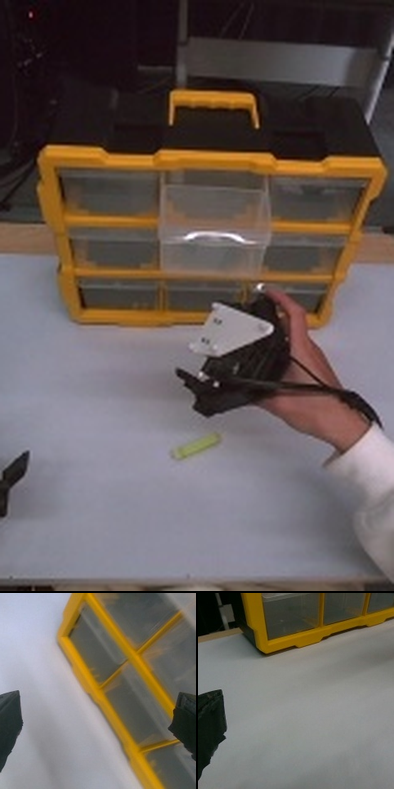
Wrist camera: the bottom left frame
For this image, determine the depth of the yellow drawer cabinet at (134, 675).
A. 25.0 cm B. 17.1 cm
A
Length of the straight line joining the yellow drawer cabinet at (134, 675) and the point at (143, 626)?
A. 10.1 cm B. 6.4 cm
B
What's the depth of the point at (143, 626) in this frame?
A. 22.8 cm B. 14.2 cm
A
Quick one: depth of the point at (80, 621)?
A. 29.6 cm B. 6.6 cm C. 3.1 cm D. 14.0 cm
A
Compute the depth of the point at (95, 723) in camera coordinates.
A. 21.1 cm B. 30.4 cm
B
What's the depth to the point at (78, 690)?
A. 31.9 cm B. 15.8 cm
A
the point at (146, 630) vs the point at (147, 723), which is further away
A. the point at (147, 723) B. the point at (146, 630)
A
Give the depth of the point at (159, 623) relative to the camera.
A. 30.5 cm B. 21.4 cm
B
